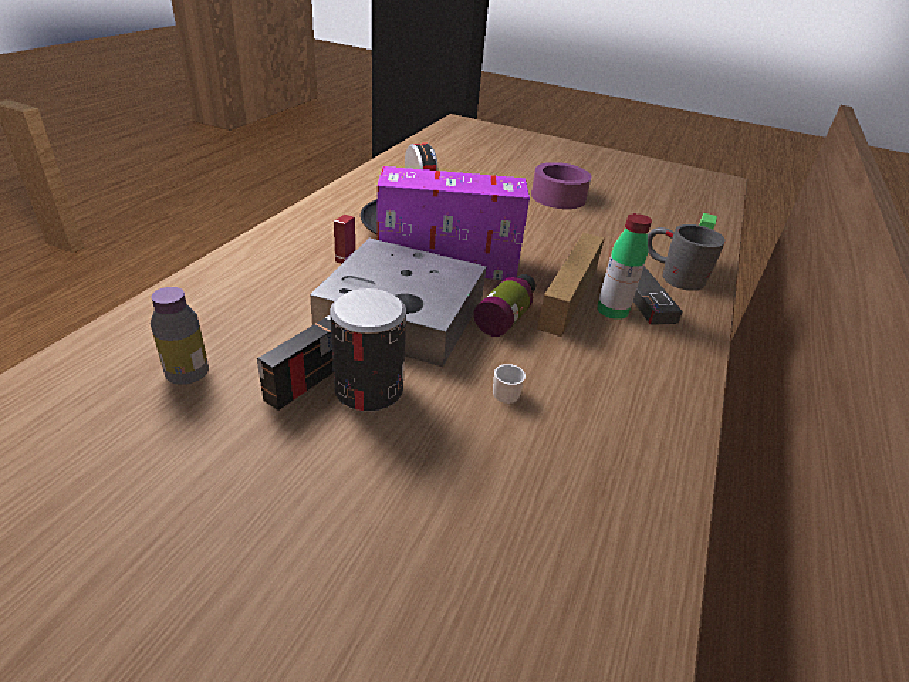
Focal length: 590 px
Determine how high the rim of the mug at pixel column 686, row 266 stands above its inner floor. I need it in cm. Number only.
7
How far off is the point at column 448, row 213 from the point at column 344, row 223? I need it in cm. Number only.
14
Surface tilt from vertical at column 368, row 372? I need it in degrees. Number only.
0
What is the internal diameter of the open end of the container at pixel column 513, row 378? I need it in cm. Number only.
3
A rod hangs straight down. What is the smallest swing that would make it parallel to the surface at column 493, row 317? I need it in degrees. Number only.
0
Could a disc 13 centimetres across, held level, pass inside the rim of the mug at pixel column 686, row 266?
No
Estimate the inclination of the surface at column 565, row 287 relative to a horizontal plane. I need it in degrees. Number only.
1
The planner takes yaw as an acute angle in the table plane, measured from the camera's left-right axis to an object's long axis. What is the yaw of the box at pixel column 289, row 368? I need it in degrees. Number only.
55
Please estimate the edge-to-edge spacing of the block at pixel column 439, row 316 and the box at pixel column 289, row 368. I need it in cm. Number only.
2
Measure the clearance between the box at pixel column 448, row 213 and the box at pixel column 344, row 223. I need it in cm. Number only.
3
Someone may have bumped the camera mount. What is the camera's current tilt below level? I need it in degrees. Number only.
37
